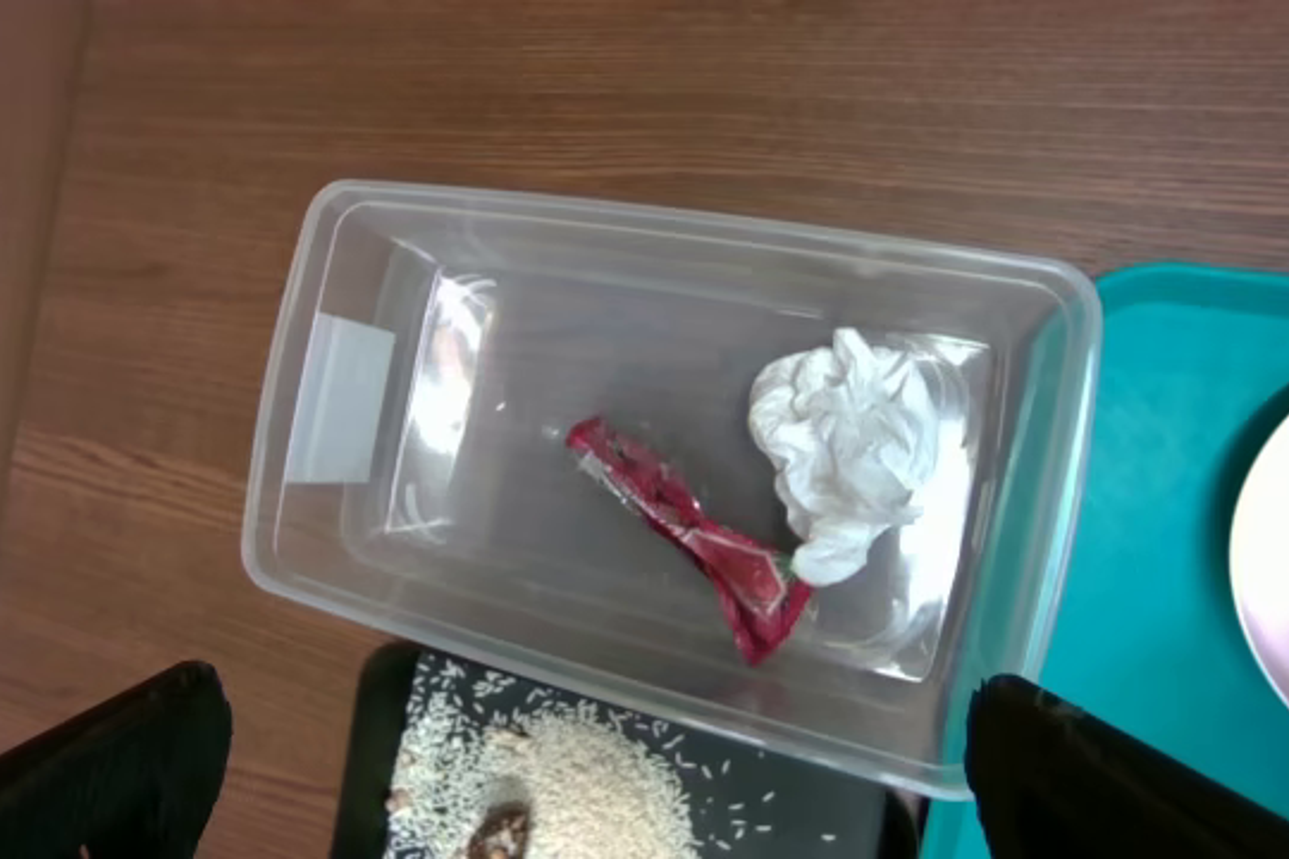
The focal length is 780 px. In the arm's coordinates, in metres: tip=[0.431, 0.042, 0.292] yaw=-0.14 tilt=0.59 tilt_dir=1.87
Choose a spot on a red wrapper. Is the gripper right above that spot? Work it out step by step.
Red wrapper: at (745, 569)
Going straight down, the gripper lands at: (760, 547)
Error right in the image ≈ -0.007 m
Error up in the image ≈ -0.010 m
Image right, in the arm's axes = (cos(yaw), sin(yaw)) = (cos(-0.14), sin(-0.14)) = (0.990, -0.140)
Image up, in the arm's axes = (-sin(yaw), cos(yaw)) = (0.140, 0.990)
Move = error right × image right + error up × image up = -0.007 × (0.990, -0.140) + (-0.010) × (0.140, 0.990) = (-0.008, -0.009) m
New position = tip + move = (0.431, 0.042) + (-0.008, -0.009) = (0.423, 0.033) m
Distance to move = √((-0.008)² + (-0.009)²) = 0.012 m
Lined up (within 0.02 m)? 0.012 < 0.02, so yes
